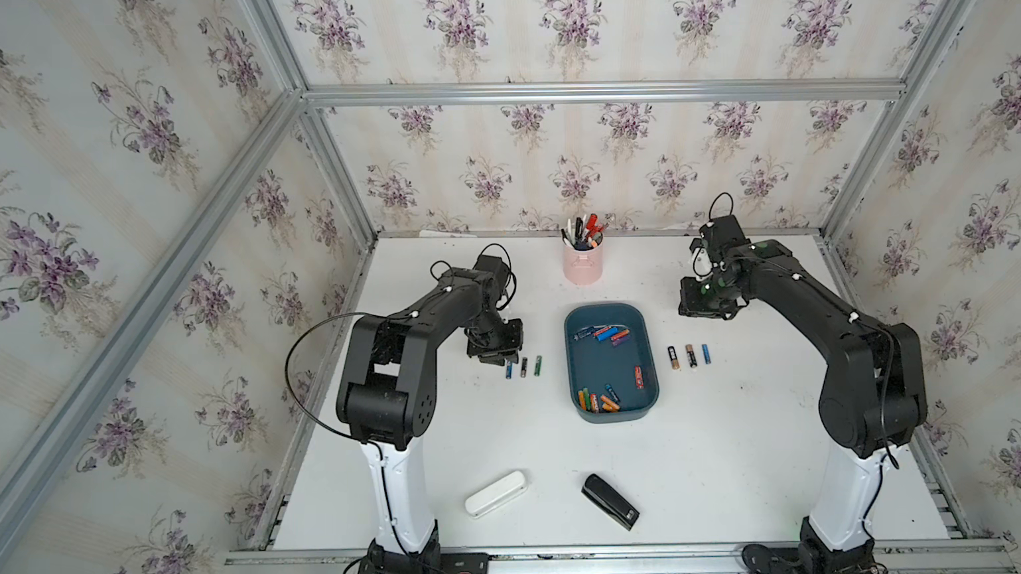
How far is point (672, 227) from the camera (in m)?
1.268
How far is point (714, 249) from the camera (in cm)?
78.3
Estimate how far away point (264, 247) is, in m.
0.892
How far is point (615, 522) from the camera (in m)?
0.803
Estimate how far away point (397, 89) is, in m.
0.967
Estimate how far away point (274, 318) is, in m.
0.907
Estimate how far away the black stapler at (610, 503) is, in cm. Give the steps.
Actual size ≈ 10.5 cm
Edges: (584, 481), (635, 525)
Size in the image = √((635 − 584)² + (525 − 481)²) = 67 px
Focal length ≈ 480 px
Depth = focal length × actual size / size in the image = 480 × 10.5 / 67 = 75.2 cm
